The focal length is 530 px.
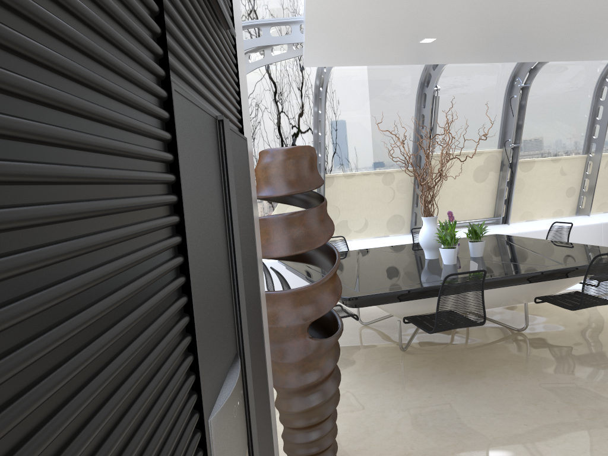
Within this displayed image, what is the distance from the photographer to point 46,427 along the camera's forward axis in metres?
0.37

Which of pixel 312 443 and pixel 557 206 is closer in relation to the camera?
pixel 312 443

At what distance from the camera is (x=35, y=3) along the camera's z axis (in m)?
0.40

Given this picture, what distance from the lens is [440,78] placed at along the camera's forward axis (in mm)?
7450

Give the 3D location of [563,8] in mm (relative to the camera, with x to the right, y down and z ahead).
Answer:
(2147, -1818, 4363)

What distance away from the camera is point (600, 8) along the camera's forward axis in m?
4.45

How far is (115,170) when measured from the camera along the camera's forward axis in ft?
1.78

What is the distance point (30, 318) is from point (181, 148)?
506 mm

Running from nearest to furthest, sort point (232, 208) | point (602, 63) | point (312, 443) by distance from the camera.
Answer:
point (232, 208), point (312, 443), point (602, 63)

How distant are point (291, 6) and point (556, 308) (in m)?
4.33

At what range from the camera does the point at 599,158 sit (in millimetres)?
8406

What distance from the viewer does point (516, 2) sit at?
4.11 m

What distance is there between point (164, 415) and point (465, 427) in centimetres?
314

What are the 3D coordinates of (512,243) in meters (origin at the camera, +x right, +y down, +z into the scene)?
(2.40, 0.17, 6.06)

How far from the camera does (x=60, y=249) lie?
404 mm

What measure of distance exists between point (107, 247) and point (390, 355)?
4.56 m

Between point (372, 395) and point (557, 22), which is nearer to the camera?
point (372, 395)

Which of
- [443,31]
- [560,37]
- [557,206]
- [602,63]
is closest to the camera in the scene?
[443,31]

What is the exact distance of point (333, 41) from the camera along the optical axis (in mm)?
4812

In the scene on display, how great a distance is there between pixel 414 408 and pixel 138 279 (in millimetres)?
3462

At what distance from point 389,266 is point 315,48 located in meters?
2.21

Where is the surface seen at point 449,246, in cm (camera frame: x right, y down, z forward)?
(150, 19, 545)

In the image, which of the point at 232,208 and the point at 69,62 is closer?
the point at 69,62
